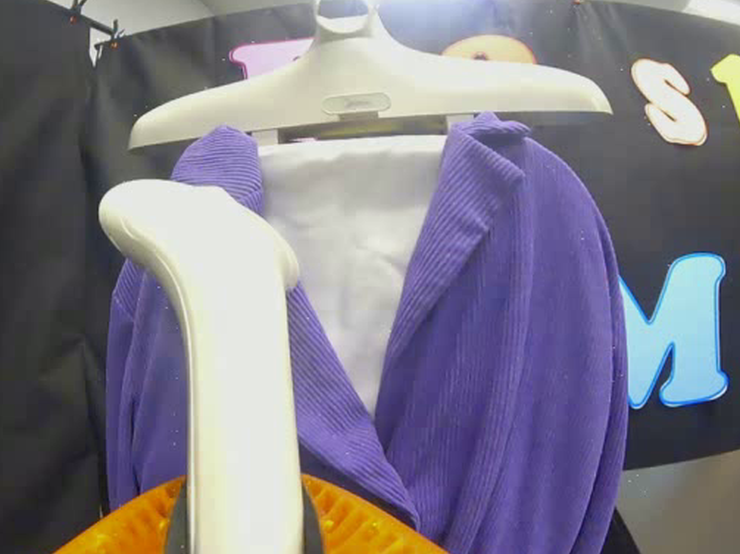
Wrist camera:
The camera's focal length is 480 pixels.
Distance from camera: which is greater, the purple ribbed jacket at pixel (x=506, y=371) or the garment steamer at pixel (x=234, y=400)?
The purple ribbed jacket
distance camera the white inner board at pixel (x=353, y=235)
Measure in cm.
Approximately 30.2 centimetres
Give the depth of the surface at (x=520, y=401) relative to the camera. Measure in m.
Approximately 0.277 metres
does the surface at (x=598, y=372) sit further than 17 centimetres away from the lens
Yes
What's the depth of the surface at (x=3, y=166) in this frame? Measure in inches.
Approximately 26.4 inches
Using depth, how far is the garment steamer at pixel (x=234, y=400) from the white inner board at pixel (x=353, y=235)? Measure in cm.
Approximately 19.9 centimetres
